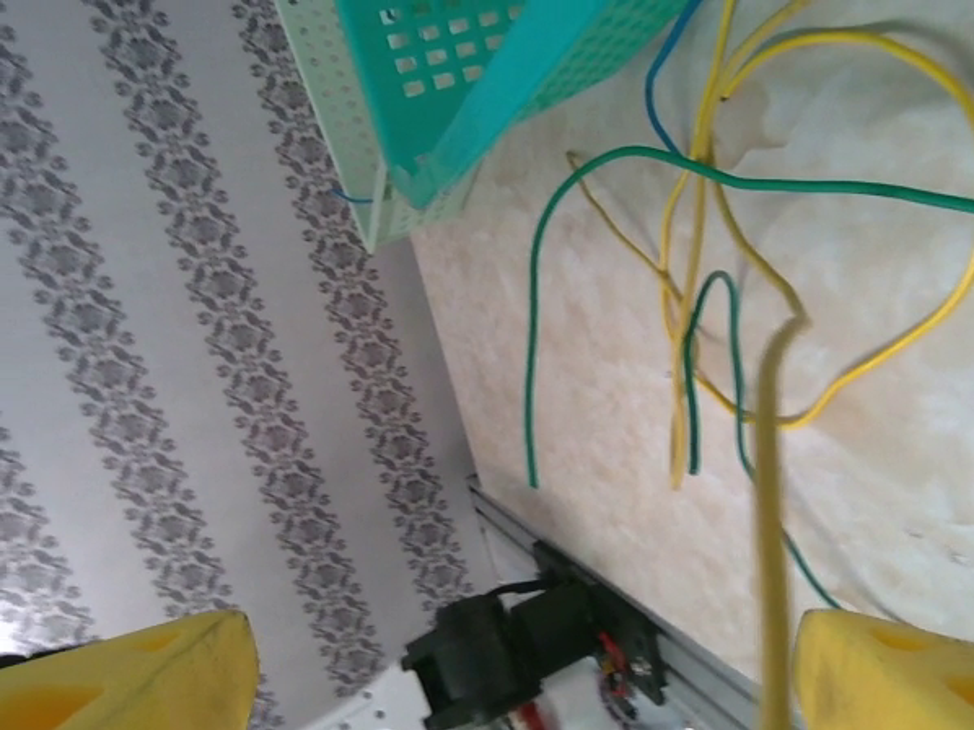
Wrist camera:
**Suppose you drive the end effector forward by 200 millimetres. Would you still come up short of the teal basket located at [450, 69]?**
Yes.

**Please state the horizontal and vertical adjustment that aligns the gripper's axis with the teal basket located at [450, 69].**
31 millimetres to the left, 81 millimetres up.

